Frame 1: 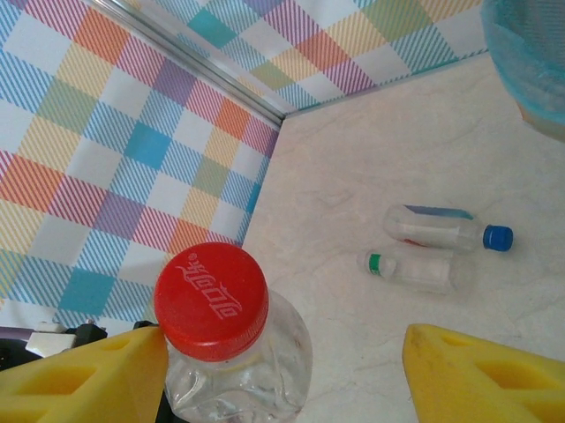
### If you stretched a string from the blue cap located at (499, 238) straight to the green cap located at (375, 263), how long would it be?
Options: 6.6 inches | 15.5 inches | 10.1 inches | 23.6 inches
6.6 inches

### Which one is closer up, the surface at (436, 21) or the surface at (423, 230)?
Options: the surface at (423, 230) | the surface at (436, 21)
the surface at (423, 230)

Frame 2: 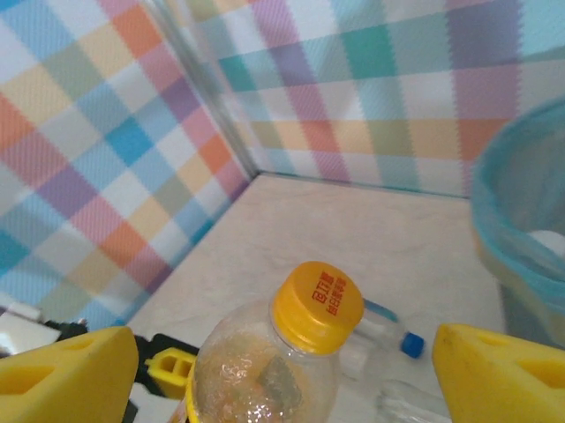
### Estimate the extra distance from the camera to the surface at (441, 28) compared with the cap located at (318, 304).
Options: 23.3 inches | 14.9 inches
14.9 inches

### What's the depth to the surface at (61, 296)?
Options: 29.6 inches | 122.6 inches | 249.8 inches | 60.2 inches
29.6 inches

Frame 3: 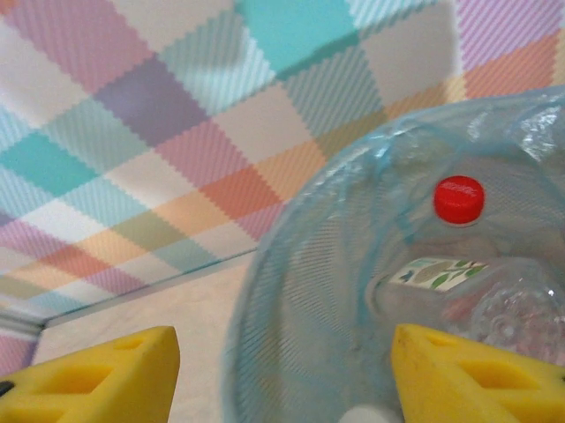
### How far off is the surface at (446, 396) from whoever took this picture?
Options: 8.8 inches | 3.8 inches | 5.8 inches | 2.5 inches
2.5 inches

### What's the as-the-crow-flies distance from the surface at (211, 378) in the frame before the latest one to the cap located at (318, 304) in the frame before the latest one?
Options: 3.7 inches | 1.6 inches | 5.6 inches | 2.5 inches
2.5 inches

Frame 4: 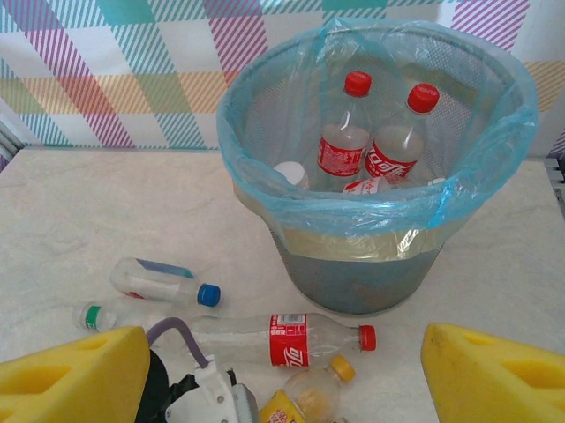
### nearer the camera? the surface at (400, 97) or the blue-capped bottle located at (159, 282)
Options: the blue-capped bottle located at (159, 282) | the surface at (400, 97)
the surface at (400, 97)

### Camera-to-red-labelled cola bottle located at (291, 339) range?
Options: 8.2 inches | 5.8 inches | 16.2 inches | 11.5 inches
16.2 inches

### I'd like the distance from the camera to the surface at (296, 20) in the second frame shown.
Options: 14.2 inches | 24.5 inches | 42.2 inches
24.5 inches

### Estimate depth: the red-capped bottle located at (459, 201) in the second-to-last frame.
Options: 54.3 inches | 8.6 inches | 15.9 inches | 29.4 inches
8.6 inches

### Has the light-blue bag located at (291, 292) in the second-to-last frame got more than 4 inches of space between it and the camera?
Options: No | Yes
Yes

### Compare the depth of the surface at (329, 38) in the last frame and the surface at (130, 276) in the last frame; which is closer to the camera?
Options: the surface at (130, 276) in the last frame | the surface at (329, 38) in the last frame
the surface at (329, 38) in the last frame

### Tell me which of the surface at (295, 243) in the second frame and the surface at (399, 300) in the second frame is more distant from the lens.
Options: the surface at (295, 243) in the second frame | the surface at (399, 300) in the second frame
the surface at (295, 243) in the second frame

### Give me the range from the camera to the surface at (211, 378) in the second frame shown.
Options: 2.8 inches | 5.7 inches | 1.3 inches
5.7 inches

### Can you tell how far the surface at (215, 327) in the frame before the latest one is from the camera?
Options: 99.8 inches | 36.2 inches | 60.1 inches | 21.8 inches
21.8 inches

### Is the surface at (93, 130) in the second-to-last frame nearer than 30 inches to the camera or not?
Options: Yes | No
Yes

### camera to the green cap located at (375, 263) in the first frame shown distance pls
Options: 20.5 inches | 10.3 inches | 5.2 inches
20.5 inches

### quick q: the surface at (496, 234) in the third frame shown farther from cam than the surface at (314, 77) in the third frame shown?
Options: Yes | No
No

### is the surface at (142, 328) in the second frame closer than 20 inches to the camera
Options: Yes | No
No

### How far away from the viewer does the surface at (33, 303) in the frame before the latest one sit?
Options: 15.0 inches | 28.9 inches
28.9 inches

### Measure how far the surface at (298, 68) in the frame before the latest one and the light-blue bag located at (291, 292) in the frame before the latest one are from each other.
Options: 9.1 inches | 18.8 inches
9.1 inches

